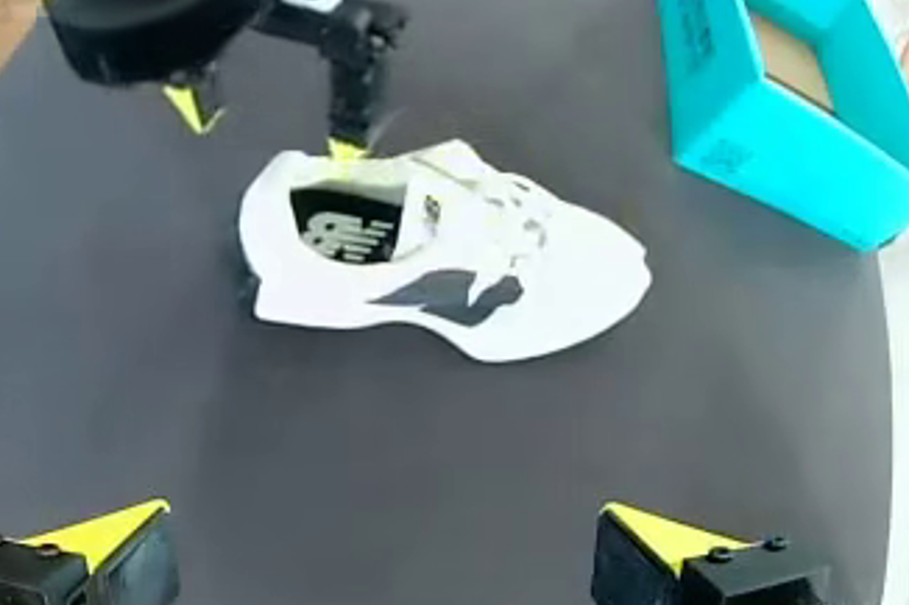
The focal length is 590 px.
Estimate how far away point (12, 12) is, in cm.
136.7
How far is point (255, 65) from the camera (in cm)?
47.3
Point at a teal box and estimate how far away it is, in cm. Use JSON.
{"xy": [854, 171], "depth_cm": 42.3}
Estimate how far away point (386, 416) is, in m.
0.389
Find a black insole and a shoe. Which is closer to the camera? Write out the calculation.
Black insole: pixel (344, 227), depth ≈ 38.3 cm
Shoe: pixel (433, 241), depth ≈ 32.8 cm
Compare the depths: 32.8 < 38.3
Closer to the camera: shoe
